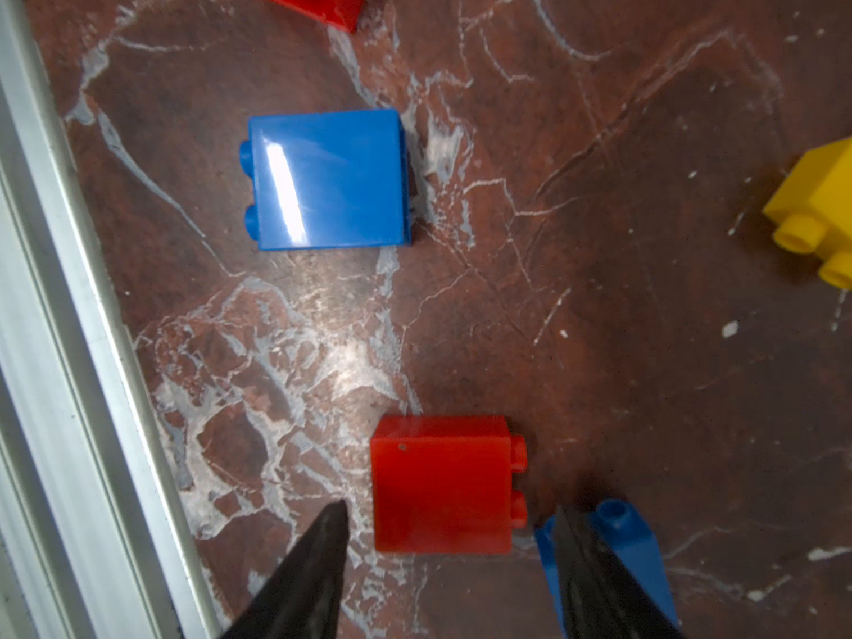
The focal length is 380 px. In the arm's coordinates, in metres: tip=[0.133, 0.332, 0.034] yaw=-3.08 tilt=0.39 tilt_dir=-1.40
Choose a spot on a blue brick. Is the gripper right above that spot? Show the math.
Blue brick: pixel (629, 539)
Going straight down, the gripper lands at: (442, 496)
Error right in the image ≈ 0.051 m
Error up in the image ≈ -0.011 m
Image right, in the arm's axes = (cos(yaw), sin(yaw)) = (cos(-3.08), sin(-3.08)) = (-0.998, -0.062)
Image up, in the arm's axes = (-sin(yaw), cos(yaw)) = (0.062, -0.998)
Move = error right · image right + error up · image up = 0.051 · (-0.998, -0.062) + (-0.011) · (0.062, -0.998) = (-0.052, 0.008) m
New position = tip + move = (0.133, 0.332) + (-0.052, 0.008) = (0.081, 0.340) m
Length of the move = √((-0.052)² + 0.008²) = 0.053 m
Lined up (within 0.02 m)? 0.053 ≥ 0.02, so no
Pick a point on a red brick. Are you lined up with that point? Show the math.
Red brick: pixel (445, 477)
Going straight down, the gripper lands at: (442, 496)
Error right in the image ≈ 0.001 m
Error up in the image ≈ 0.005 m
Image right, in the arm's axes = (cos(yaw), sin(yaw)) = (cos(-3.08), sin(-3.08)) = (-0.998, -0.062)
Image up, in the arm's axes = (-sin(yaw), cos(yaw)) = (0.062, -0.998)
Move = error right · image right + error up · image up = 0.001 · (-0.998, -0.062) + 0.005 · (0.062, -0.998) = (-0.001, -0.005) m
New position = tip + move = (0.133, 0.332) + (-0.001, -0.005) = (0.132, 0.327) m
Length of the move = √((-0.001)² + (-0.005)²) = 0.005 m
Lined up (within 0.02 m)? 0.005 < 0.02, so yes
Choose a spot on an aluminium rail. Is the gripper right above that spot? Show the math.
Aluminium rail: pixel (25, 291)
Going straight down, the gripper lands at: (442, 496)
Error right in the image ≈ -0.130 m
Error up in the image ≈ 0.052 m
Image right, in the arm's axes = (cos(yaw), sin(yaw)) = (cos(-3.08), sin(-3.08)) = (-0.998, -0.062)
Image up, in the arm's axes = (-sin(yaw), cos(yaw)) = (0.062, -0.998)
Move = error right · image right + error up · image up = -0.130 · (-0.998, -0.062) + 0.052 · (0.062, -0.998) = (0.133, -0.044) m
New position = tip + move = (0.133, 0.332) + (0.133, -0.044) = (0.266, 0.288) m
Length of the move = √(0.133² + (-0.044)²) = 0.140 m
Lined up (within 0.02 m)? 0.140 ≥ 0.02, so no
